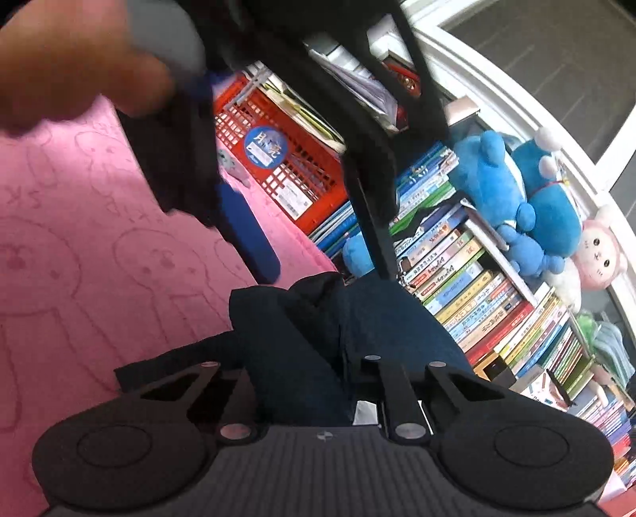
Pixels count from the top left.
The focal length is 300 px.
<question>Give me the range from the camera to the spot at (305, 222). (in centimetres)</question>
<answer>around 48.8cm</answer>
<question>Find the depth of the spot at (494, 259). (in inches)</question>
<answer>around 18.3in</answer>
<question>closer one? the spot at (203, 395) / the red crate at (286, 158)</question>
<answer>the spot at (203, 395)</answer>
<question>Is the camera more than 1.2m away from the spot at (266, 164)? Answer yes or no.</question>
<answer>no</answer>
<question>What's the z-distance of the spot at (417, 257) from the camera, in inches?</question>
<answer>around 19.4in</answer>
